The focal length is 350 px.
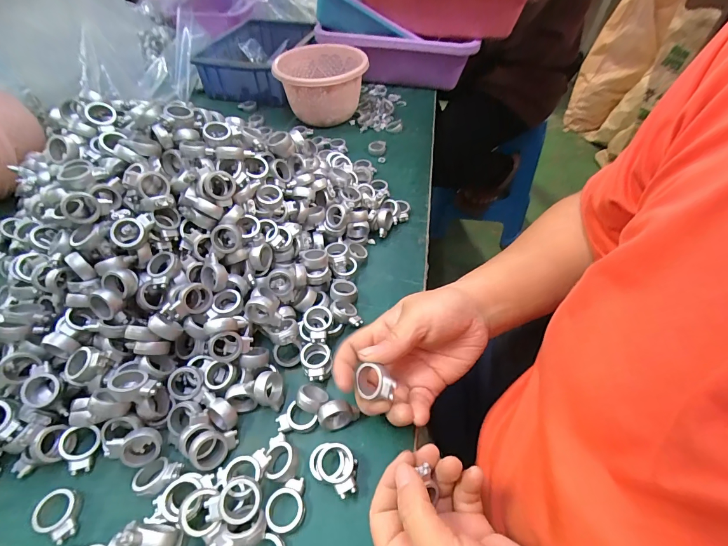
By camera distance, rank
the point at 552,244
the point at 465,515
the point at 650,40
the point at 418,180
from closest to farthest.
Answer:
the point at 465,515, the point at 552,244, the point at 418,180, the point at 650,40

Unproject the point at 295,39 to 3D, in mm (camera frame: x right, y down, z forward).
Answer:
(-146, -499, 752)

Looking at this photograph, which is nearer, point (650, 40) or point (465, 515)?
point (465, 515)

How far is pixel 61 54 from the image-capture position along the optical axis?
60.4 centimetres

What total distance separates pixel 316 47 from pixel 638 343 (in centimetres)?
60.5

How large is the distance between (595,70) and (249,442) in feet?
6.134

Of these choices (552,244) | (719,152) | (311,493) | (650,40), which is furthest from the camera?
(650,40)

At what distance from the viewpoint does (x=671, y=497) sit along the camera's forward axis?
0.144 m

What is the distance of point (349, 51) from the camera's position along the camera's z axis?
57.8 centimetres

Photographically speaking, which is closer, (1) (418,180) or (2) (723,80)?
(2) (723,80)

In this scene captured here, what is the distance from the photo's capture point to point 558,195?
1550 mm

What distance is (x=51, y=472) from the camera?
10.38 inches

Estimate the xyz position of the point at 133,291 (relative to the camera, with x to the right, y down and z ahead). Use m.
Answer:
(-0.193, 0.015, 0.295)

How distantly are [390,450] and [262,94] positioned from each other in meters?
0.642

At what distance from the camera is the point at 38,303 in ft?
1.017

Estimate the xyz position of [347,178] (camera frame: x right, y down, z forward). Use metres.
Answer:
(-0.019, -0.109, 0.407)

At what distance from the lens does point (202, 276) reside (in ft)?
1.050

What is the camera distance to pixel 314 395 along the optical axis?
0.289 meters

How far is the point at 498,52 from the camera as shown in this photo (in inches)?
30.85

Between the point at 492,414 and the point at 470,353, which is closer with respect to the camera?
the point at 470,353

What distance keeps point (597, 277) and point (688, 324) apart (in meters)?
0.054

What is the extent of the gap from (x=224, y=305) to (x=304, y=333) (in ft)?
0.262

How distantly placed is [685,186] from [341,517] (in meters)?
0.284
